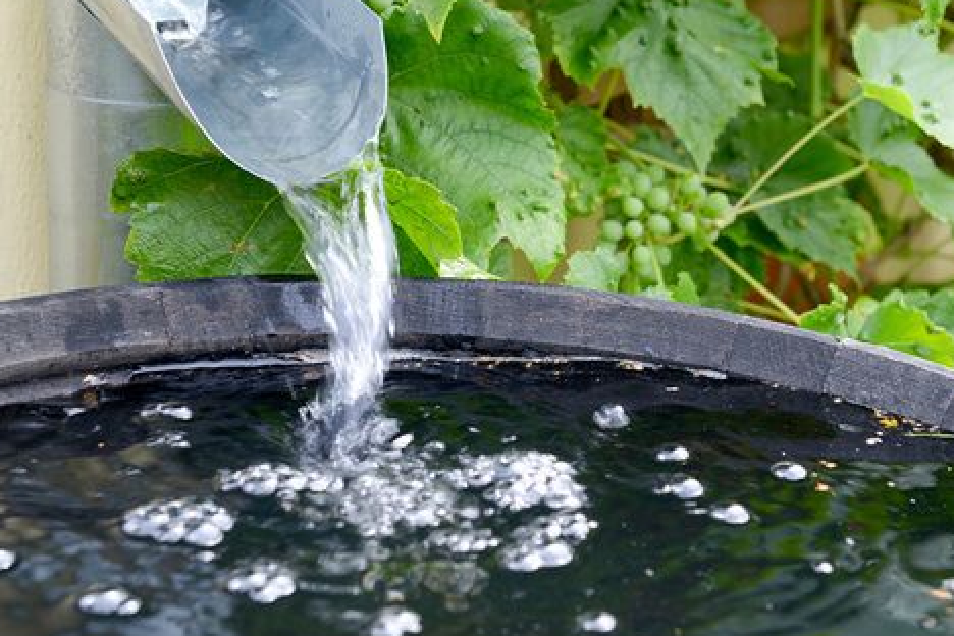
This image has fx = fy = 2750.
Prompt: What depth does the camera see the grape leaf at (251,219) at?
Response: approx. 1.1 m

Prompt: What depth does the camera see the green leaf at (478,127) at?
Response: approx. 1.2 m

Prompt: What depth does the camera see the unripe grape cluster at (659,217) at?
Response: approx. 1.4 m

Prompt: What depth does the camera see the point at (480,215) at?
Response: approx. 1.2 m

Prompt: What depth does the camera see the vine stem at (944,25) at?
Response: approx. 1.5 m

